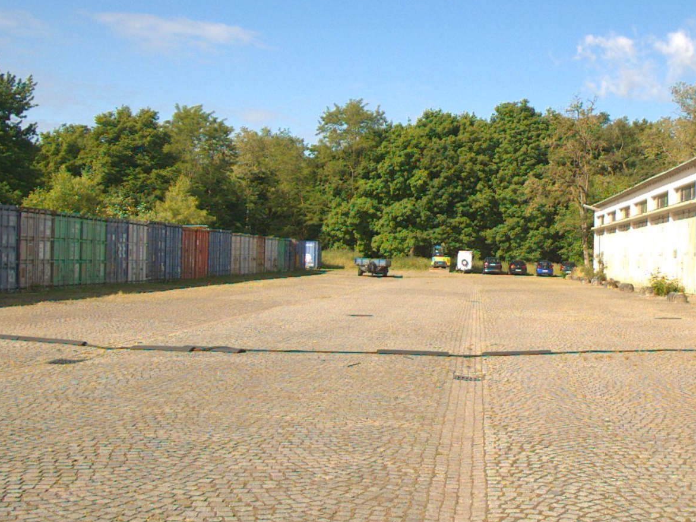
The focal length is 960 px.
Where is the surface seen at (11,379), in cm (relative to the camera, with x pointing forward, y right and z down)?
(1269, -428, 144)

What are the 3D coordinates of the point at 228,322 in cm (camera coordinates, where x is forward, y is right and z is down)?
(2353, -287, 140)

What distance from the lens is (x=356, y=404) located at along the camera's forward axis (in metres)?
10.3

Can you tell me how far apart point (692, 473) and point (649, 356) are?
8.66 m

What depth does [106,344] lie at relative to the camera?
17340mm

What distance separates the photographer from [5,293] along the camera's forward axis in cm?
2963

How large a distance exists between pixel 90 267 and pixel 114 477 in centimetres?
3050

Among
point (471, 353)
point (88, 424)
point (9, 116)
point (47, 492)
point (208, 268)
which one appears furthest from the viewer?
point (9, 116)

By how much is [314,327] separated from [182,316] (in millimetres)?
4639

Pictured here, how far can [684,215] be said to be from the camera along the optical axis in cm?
4338

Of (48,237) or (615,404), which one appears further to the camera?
(48,237)

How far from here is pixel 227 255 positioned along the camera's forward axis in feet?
186

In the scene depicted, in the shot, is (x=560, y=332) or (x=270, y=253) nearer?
(x=560, y=332)

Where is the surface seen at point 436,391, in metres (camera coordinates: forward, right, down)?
(11.71, 1.08, 1.52)

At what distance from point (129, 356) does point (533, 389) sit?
6696 mm

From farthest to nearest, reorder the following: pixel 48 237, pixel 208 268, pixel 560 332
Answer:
pixel 208 268 → pixel 48 237 → pixel 560 332

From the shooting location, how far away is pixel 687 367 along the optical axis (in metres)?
13.6

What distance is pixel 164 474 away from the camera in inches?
271

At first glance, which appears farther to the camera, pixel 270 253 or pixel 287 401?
pixel 270 253

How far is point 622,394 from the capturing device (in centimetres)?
1115

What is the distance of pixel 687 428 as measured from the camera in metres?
8.65

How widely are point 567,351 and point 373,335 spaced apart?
4.20 m

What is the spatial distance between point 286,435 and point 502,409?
2861mm
